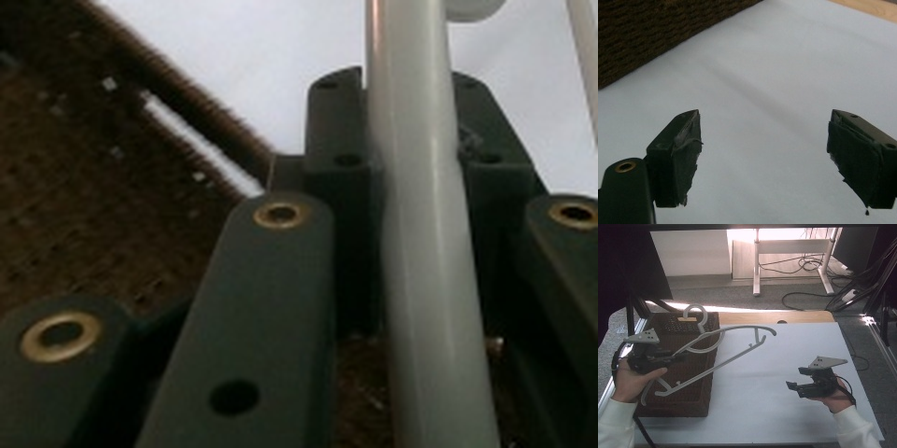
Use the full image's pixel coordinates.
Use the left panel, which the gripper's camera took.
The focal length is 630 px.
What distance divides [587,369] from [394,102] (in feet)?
0.147

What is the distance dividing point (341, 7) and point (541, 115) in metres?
0.157

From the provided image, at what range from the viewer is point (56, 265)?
31.6 centimetres

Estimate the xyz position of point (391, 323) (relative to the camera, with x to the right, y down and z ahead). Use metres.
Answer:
(0.013, 0.013, 0.083)

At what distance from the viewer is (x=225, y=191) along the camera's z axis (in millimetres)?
272

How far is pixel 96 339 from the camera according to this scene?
0.067 m

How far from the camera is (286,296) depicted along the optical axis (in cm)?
6.8

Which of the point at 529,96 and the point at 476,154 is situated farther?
the point at 529,96

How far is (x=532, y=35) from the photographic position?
431mm

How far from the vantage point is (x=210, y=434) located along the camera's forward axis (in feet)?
0.174

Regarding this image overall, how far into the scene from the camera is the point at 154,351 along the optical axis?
75mm

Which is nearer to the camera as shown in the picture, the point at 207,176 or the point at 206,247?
the point at 207,176

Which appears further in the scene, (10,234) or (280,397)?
(10,234)

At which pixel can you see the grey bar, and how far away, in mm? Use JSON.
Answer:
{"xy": [415, 194], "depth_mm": 84}

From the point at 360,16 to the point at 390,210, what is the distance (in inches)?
14.47

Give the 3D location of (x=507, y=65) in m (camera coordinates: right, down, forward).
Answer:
(0.144, -0.110, 0.414)

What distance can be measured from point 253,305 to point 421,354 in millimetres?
25

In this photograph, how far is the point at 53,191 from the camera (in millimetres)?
335
